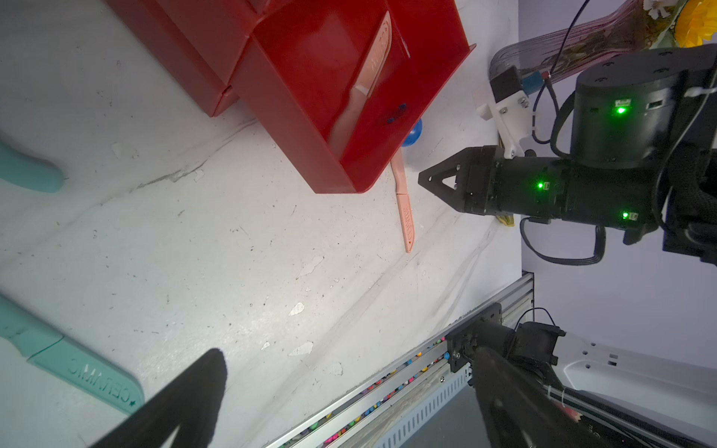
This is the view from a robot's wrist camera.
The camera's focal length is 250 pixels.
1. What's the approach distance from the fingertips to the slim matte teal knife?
5.6 centimeters.
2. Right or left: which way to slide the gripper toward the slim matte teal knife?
Left.
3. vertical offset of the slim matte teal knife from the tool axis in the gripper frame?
8.2 centimeters down.
